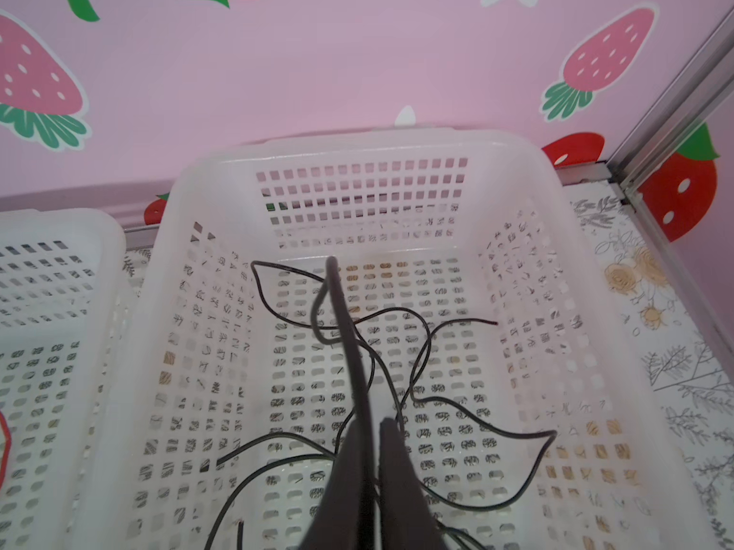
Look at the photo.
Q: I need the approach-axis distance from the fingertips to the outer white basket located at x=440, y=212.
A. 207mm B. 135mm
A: A
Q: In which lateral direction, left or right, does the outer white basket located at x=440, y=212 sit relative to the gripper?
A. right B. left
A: A
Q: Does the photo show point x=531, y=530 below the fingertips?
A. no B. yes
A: B
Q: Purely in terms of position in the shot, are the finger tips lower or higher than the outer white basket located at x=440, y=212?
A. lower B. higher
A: A
